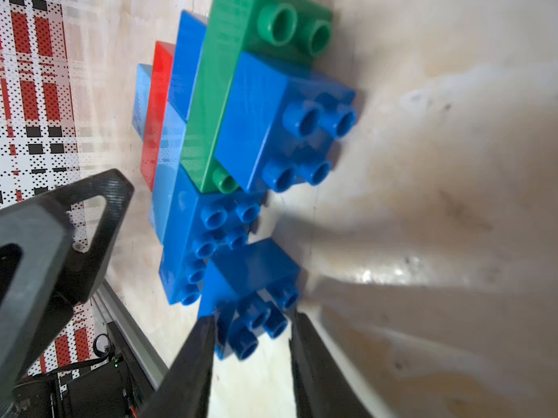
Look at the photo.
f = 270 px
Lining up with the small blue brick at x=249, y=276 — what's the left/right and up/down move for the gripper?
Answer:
0 millimetres to the left, then 17 millimetres up
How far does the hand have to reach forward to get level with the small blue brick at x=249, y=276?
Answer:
about 10 millimetres
